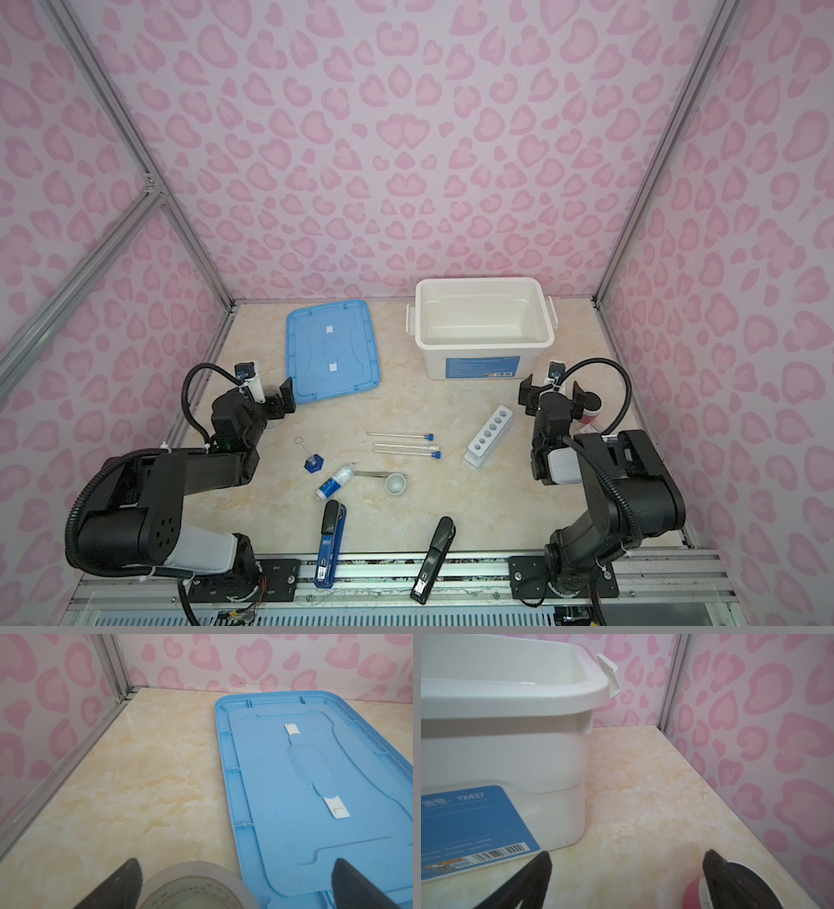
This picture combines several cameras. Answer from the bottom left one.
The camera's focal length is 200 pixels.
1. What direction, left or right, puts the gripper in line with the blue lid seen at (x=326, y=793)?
right
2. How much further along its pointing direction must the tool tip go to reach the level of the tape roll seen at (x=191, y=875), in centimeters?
2.9 centimeters
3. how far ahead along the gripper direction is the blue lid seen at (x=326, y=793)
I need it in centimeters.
13.3 centimeters
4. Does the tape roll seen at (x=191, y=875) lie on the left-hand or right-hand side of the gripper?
left
